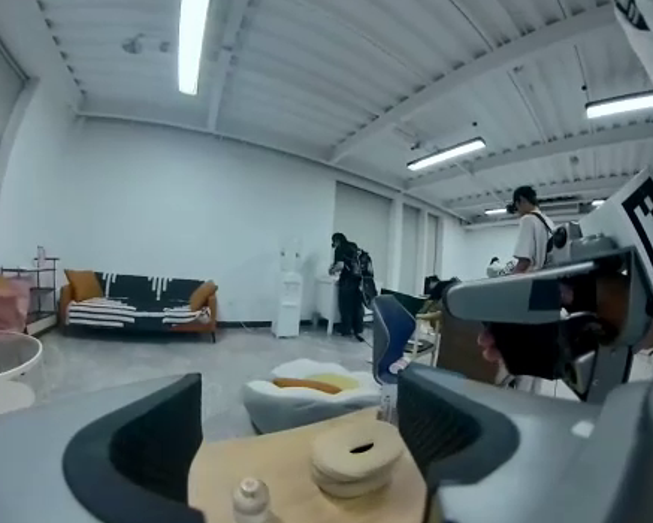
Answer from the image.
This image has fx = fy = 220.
Point 425,269 appears at a camera distance of 547cm.
The camera sees the round box at pixel 357,457 at a depth of 40cm.
From where the picture was taken, point 142,157 is about 235cm away.
The distance between the lens and point 277,65 is 187cm.
